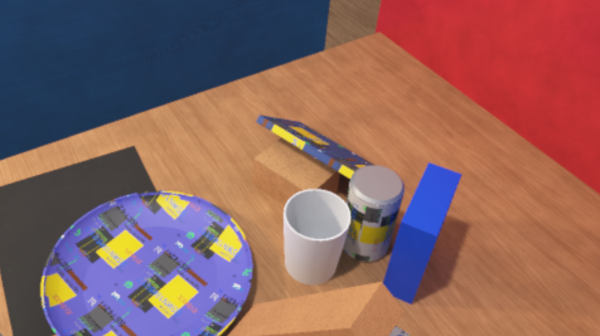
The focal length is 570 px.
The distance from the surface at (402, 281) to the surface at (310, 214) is 14.0 cm.
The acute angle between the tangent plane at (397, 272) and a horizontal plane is 90°.
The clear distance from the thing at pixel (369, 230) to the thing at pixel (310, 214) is 0.8 cm.
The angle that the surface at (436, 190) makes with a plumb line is 90°.
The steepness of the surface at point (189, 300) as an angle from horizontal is 0°.
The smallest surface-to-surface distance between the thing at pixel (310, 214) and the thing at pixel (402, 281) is 5.6 cm.
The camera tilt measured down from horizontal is 45°.
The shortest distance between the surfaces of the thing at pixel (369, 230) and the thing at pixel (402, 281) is 1.3 cm.
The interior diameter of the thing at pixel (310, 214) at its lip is 7.6 cm.
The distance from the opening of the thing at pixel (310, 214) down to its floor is 9.7 cm.
